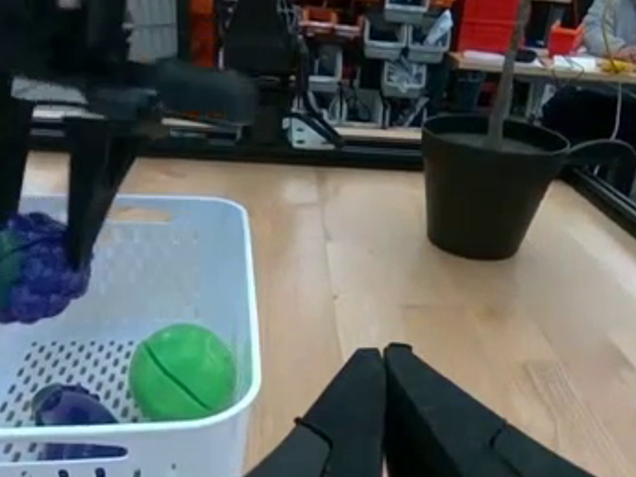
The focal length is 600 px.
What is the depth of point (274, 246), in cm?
49.3
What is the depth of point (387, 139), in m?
0.74
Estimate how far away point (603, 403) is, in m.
0.34
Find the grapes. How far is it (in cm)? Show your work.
Position in the image: (30, 267)
Edges: (30, 213), (30, 322)
Apparent size = 322 - 213 = 109 px
Physical size ≈ 4.9 cm
Depth = focal length * physical size / apparent size = 600 * 4.9 / 109 = 27.0 cm
